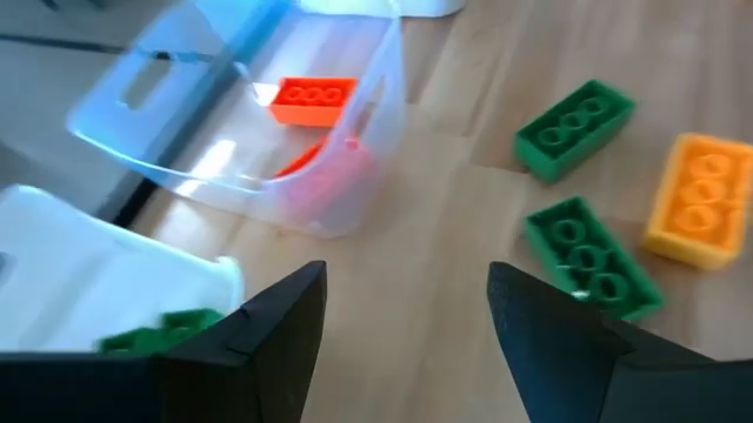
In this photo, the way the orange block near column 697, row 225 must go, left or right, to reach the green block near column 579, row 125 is left.
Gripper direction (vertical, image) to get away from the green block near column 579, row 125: down.
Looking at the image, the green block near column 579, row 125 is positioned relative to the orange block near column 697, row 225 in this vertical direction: up.
